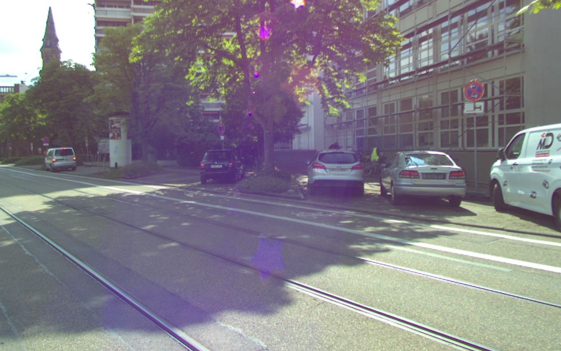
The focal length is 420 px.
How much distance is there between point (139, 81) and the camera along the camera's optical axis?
87.9 ft

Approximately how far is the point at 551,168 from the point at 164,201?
9.12 meters

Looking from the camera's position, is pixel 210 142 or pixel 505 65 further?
pixel 210 142

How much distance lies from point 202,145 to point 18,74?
22871 millimetres

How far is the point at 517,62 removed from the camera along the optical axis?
675 inches

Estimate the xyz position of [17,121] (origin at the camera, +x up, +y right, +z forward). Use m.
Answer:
(8.33, -41.82, 62.70)

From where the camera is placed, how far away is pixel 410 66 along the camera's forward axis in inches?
945

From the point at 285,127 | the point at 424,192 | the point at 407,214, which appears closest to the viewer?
the point at 407,214

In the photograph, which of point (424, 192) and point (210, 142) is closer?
point (424, 192)

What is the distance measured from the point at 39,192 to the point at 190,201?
704cm

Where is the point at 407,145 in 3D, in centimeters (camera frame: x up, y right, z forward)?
(151, 634, 2180)

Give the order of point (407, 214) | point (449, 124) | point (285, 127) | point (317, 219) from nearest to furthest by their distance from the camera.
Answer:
point (317, 219), point (407, 214), point (449, 124), point (285, 127)

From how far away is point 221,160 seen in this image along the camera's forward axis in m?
17.9

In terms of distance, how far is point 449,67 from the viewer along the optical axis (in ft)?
71.5

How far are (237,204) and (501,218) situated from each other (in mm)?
6226

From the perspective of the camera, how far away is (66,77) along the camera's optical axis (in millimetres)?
38299

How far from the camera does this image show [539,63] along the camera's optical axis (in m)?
16.6

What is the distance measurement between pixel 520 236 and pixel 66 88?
40805mm

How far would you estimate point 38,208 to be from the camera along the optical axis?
1035 cm

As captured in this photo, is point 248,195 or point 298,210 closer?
point 298,210

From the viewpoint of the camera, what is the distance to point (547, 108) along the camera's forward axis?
16790mm

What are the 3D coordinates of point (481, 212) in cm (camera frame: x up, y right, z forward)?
(-82, 466, 1038)

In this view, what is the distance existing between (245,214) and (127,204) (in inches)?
147
